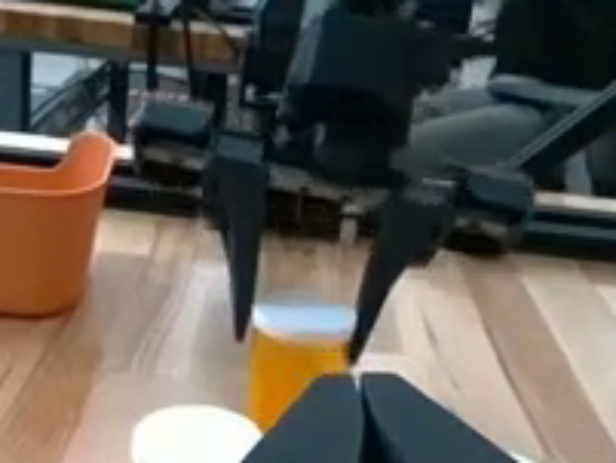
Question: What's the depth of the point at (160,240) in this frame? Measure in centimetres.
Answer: 69.4 centimetres

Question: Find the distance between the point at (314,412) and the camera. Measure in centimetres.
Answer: 9.2 centimetres

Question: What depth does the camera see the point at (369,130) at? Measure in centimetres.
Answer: 44.8 centimetres

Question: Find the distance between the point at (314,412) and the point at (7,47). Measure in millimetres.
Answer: 1757 millimetres

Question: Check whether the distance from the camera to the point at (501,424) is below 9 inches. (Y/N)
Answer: N

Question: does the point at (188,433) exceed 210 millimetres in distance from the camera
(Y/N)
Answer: Y

